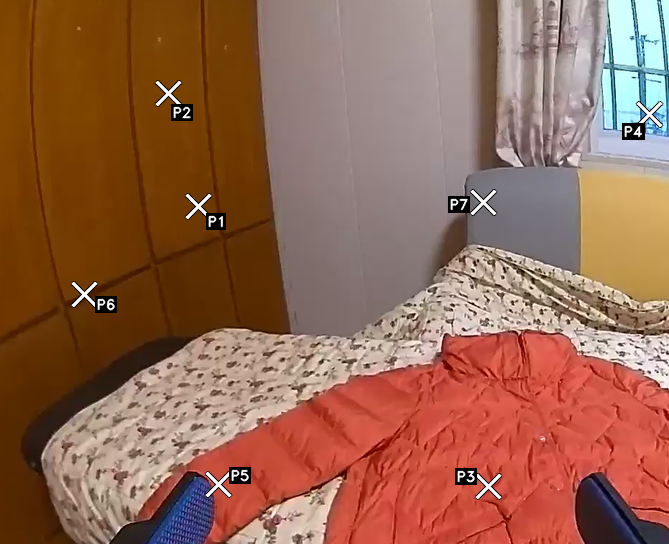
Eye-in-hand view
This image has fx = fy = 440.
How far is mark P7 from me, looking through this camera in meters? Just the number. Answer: 1.42
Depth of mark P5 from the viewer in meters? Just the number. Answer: 0.52
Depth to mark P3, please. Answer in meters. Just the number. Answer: 0.45
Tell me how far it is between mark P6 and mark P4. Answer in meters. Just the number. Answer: 2.22
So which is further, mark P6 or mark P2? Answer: mark P2
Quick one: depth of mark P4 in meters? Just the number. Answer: 1.49
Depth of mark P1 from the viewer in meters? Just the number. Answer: 1.66
